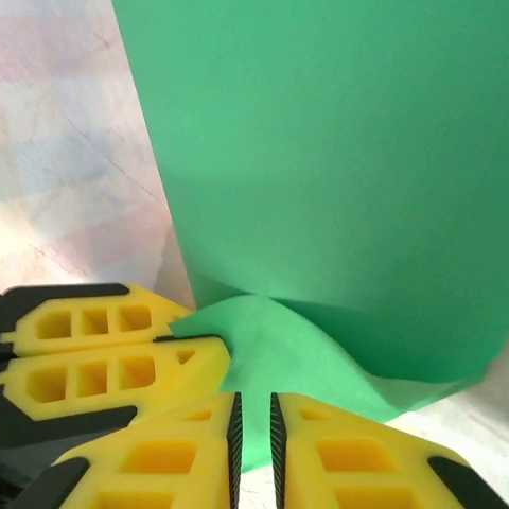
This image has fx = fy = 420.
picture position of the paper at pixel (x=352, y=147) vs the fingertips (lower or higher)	higher
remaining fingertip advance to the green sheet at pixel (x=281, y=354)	32 mm
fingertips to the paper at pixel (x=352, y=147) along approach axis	21 mm
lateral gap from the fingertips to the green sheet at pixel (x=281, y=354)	8 mm to the right
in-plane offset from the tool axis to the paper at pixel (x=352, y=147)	20 mm to the right; 54 mm up
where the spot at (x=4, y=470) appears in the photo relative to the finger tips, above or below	below
